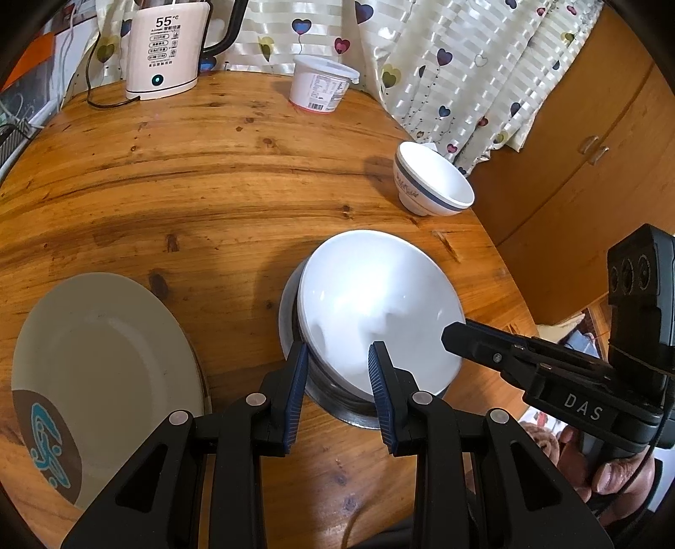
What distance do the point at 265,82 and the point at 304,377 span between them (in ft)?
1.842

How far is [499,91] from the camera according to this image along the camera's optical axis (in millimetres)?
573

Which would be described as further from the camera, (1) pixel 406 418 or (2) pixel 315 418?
(2) pixel 315 418

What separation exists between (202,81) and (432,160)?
1.495 ft

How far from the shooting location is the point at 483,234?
366 millimetres

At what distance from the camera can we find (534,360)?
0.094 meters

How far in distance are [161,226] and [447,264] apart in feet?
0.985

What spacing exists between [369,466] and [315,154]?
336 mm

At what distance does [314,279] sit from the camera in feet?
0.470

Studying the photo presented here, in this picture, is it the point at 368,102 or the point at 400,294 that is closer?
the point at 400,294

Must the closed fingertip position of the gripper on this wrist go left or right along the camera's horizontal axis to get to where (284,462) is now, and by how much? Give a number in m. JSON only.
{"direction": "left", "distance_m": 0.032}

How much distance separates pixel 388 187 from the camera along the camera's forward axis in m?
0.321

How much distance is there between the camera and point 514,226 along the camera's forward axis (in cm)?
83.1

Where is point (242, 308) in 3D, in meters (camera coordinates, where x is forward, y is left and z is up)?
(0.176, 0.066, -0.018)

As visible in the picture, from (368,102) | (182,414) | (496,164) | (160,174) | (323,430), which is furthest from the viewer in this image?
(496,164)

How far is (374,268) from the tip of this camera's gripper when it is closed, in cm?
6.9

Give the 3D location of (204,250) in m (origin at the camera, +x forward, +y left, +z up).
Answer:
(0.186, 0.104, 0.026)

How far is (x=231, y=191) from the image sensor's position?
22.5 cm

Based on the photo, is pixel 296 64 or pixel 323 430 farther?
pixel 296 64

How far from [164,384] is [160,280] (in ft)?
0.280

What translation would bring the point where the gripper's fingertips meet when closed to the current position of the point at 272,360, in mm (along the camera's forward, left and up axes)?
(36, 42, -17)

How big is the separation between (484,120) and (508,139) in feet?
0.404

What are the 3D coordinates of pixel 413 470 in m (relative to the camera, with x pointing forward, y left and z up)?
(0.155, -0.060, -0.144)

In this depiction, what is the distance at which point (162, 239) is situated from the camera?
17.6 centimetres

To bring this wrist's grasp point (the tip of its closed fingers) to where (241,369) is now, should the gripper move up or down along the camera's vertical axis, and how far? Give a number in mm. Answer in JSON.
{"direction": "down", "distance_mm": 22}

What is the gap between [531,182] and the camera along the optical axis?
2.354 feet

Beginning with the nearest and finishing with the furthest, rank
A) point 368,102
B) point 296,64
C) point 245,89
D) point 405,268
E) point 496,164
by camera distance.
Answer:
point 405,268, point 296,64, point 245,89, point 368,102, point 496,164
